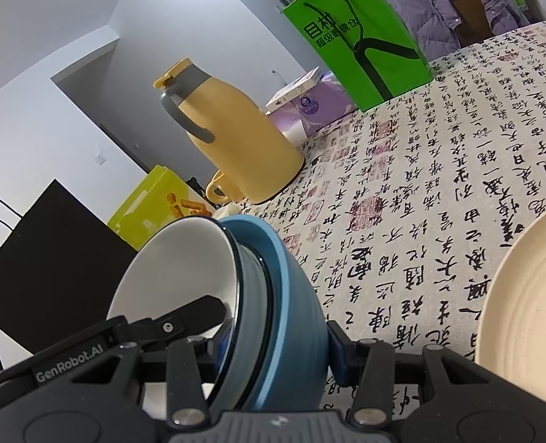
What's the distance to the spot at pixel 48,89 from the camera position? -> ~224.6 centimetres.
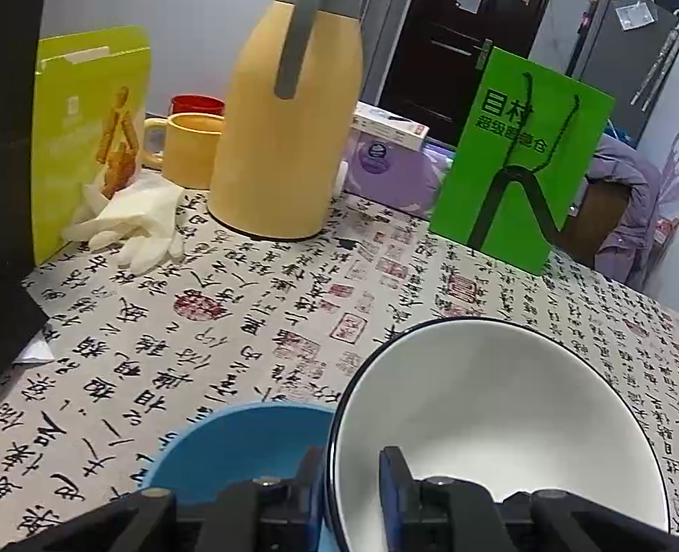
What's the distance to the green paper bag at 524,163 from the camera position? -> ~65.2 centimetres.
